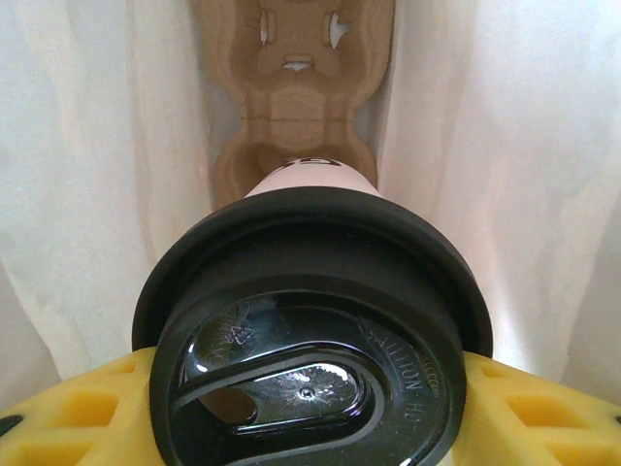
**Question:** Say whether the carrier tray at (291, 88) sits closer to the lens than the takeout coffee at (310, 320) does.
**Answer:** no

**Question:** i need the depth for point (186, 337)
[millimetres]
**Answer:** around 72 millimetres

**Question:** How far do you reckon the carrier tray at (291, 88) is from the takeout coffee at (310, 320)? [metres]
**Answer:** around 0.196 metres

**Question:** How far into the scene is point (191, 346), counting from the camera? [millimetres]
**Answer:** around 75 millimetres

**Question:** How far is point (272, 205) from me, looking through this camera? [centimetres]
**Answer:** around 7.9 centimetres

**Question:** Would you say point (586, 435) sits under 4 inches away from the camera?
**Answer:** yes

